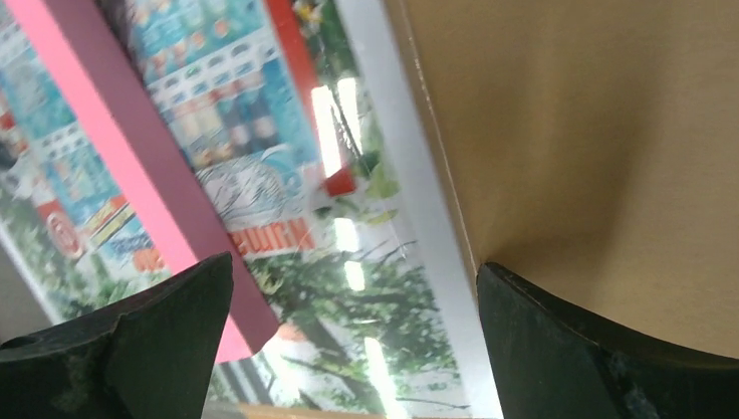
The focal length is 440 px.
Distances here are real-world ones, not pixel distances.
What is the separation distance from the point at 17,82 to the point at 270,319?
17.1cm

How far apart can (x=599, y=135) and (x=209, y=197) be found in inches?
5.92

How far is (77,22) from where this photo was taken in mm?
162

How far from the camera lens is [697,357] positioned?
0.070 metres

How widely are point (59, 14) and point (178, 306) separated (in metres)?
0.129

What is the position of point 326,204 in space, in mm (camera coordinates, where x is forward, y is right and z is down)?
(166, -16, -2)

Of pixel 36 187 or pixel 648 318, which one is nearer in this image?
pixel 648 318

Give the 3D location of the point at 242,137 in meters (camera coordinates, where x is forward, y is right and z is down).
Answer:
(0.170, -0.050, -0.028)

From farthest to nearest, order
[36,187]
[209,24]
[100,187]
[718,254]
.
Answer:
[36,187]
[100,187]
[209,24]
[718,254]

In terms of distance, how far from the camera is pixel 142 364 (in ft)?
0.287

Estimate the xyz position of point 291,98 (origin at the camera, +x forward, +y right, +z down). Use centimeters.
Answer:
(15.5, -2.8, -3.9)

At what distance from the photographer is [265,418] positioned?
237mm

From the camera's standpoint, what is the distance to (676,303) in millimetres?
132

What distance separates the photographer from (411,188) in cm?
15.1

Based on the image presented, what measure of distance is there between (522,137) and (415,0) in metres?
0.051

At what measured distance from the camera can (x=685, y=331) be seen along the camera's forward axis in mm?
135

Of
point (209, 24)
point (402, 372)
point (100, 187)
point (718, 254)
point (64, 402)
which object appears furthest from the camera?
point (100, 187)

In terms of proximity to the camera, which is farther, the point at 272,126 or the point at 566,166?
the point at 272,126

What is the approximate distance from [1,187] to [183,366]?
0.768 feet

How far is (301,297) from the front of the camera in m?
0.190

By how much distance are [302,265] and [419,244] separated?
0.053m

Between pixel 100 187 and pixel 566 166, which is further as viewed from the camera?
pixel 100 187

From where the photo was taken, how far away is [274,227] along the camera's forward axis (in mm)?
181
